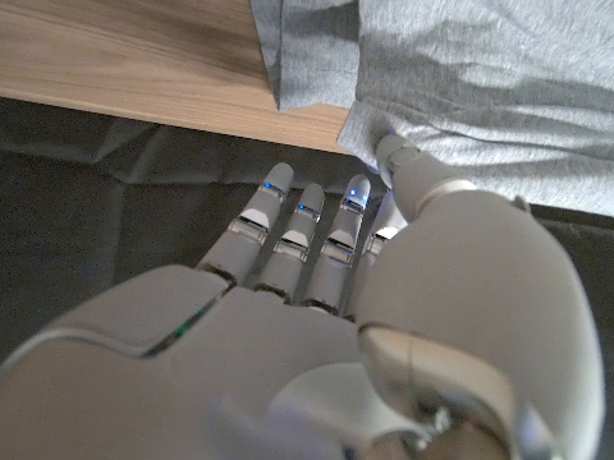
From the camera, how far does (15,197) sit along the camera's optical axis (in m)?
0.292

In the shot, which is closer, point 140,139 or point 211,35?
point 211,35

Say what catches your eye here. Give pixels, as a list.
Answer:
- shorts (553, 91)

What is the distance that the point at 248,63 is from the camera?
22.0 cm

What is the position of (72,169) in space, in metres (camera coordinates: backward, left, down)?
(-0.302, 0.220, -0.053)

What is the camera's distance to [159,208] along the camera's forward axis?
304mm

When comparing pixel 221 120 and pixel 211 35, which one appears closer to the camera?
pixel 211 35

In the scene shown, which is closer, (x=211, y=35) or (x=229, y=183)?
(x=211, y=35)

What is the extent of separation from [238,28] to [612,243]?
1.958 ft

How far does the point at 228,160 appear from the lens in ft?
1.057

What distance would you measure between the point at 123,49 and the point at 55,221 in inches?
6.47

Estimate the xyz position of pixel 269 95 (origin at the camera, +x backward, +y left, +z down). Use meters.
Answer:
(-0.253, 0.031, -0.107)

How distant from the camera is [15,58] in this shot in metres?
0.248

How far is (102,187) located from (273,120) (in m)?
0.175

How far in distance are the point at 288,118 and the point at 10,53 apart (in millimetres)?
206

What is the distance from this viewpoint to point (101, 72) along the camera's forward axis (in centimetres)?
25.2

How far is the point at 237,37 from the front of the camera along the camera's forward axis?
0.652 ft

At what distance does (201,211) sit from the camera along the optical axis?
308mm
